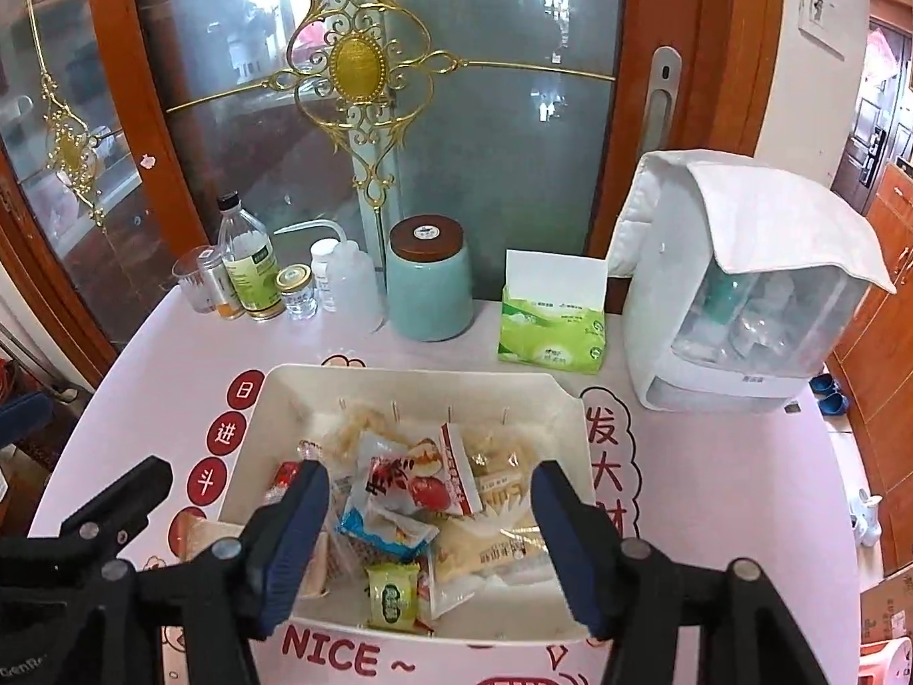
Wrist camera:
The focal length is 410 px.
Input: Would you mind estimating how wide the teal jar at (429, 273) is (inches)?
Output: ~4in
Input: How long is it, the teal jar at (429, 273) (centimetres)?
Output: ~15cm
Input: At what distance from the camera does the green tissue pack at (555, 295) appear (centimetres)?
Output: ~46cm
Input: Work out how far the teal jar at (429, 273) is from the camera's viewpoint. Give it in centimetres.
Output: ~44cm
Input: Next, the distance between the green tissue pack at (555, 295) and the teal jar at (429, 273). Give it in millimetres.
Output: ~150mm
